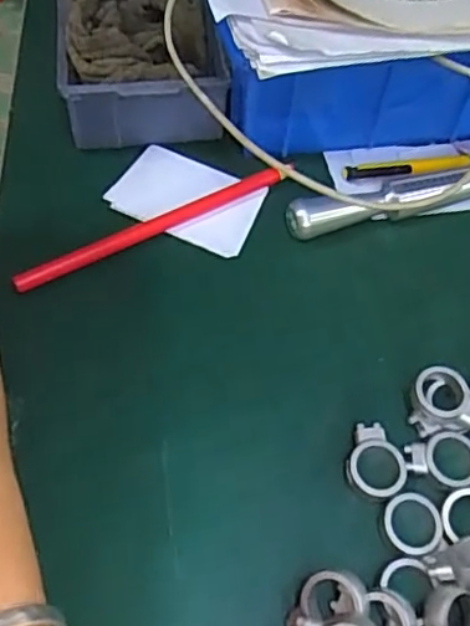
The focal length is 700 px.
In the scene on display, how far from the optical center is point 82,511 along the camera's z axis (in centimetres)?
32.0

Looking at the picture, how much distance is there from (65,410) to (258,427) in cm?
9.1

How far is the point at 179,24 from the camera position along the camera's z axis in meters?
0.441

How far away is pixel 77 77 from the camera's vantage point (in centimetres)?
38.5

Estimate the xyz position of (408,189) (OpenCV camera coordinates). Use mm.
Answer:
(101, -71, 398)

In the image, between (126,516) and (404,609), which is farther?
(126,516)

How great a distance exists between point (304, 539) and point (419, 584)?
0.050m

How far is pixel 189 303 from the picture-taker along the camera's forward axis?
1.232 feet

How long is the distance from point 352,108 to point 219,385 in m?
0.182

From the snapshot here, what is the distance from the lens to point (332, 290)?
15.05 inches

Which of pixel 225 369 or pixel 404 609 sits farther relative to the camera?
pixel 225 369

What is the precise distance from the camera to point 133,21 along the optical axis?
40.2 centimetres

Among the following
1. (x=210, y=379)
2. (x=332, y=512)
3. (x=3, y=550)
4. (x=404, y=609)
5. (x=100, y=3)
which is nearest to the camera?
(x=3, y=550)

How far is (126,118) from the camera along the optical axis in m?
0.398

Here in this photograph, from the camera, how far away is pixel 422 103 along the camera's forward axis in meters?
0.406

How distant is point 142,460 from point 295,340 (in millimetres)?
96

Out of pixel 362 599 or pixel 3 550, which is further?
pixel 362 599

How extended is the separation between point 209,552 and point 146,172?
21.3cm

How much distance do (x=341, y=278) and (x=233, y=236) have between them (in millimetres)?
65

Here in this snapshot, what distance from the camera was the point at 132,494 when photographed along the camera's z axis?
1.059ft

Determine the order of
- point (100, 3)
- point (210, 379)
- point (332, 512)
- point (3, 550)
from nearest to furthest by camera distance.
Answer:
point (3, 550), point (332, 512), point (210, 379), point (100, 3)

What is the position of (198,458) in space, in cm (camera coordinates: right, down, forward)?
(-1.6, 6.5, 33.1)

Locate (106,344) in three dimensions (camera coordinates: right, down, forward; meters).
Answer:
(-0.065, 0.015, 0.362)
